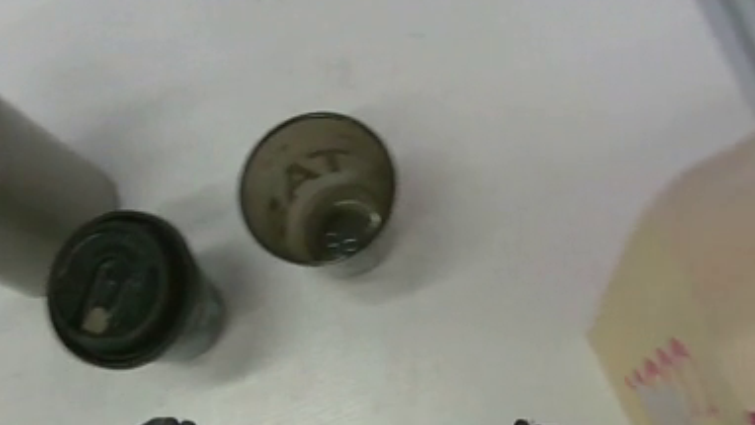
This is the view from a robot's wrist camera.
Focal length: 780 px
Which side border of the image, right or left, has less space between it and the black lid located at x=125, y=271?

left

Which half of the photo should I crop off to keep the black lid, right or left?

right

